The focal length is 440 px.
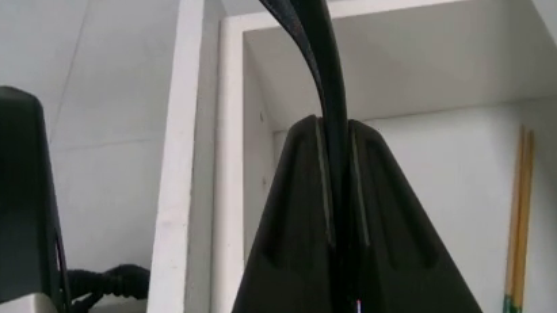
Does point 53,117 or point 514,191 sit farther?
point 53,117

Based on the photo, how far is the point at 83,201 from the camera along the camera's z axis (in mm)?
828

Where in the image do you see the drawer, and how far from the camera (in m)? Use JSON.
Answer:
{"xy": [194, 174], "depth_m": 0.237}

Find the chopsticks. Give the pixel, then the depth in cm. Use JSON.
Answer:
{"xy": [521, 228], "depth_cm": 33.6}

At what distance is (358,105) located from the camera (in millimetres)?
398

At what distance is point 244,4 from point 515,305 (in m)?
0.899

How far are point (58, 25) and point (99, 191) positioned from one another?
54.0 centimetres

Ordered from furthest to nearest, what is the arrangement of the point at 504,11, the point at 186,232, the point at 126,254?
1. the point at 126,254
2. the point at 504,11
3. the point at 186,232

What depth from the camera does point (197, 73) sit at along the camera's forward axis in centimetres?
26.8

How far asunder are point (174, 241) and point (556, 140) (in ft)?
1.105

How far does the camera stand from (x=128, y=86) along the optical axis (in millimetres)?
953

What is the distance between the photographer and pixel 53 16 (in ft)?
3.743

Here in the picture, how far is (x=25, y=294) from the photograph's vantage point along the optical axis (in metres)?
0.303

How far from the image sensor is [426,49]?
1.136 feet

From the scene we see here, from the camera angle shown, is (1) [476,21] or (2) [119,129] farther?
(2) [119,129]

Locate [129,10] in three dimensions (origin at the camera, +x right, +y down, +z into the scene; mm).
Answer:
(-365, -362, 1085)

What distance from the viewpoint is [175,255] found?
0.695 ft

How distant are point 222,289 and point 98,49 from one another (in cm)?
94.7

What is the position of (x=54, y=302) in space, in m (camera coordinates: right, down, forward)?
(-0.152, 0.100, 0.308)
